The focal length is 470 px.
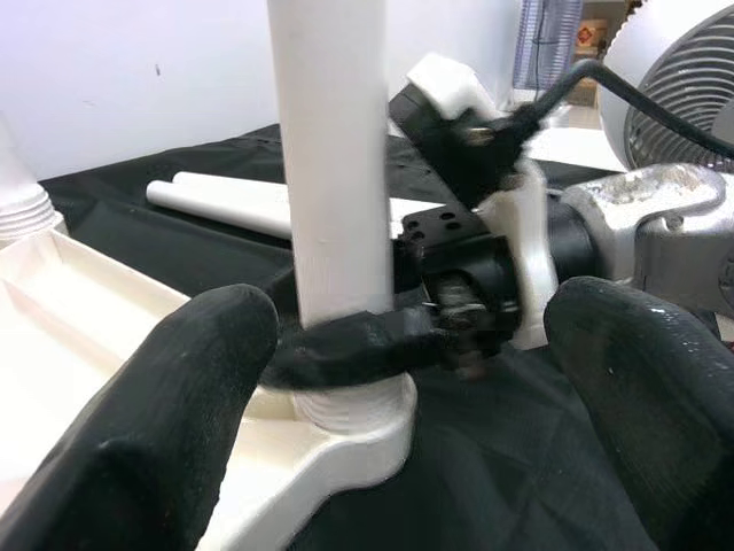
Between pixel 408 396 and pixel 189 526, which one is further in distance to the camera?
pixel 408 396

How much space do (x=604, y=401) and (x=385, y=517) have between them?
14.1cm

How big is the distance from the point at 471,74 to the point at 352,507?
0.569 feet

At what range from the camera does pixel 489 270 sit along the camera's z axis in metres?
0.164

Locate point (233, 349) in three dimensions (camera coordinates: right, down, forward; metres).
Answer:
(-0.024, 0.013, 0.077)

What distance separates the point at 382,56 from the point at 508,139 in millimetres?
46

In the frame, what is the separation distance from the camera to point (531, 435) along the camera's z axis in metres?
0.223

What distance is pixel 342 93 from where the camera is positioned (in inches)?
5.27

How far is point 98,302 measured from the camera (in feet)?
0.991

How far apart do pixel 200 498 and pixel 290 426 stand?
14.7 cm

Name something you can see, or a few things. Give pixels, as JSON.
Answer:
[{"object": "fan", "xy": [688, 105]}]

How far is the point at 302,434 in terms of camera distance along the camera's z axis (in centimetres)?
20.0

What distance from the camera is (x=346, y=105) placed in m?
0.135

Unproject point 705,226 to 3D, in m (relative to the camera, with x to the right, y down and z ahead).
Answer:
(0.121, -0.016, 0.171)

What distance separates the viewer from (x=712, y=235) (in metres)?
0.171

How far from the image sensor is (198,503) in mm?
65

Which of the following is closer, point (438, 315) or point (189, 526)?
point (189, 526)

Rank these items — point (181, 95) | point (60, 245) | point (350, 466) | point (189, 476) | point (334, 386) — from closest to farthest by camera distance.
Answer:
point (189, 476)
point (334, 386)
point (350, 466)
point (60, 245)
point (181, 95)
